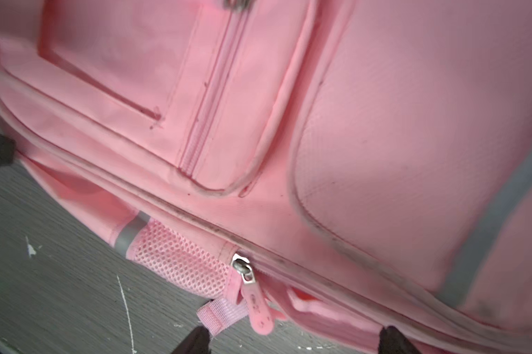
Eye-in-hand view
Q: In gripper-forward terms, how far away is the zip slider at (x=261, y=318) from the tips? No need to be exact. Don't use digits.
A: three centimetres
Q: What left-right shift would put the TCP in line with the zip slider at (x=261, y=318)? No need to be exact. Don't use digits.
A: left by two centimetres
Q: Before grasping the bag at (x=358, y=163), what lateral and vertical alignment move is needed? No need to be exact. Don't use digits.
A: right by three centimetres, then up by five centimetres
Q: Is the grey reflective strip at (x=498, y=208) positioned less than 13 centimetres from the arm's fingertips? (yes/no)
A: yes
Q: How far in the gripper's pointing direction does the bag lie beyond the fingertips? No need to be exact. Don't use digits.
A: four centimetres
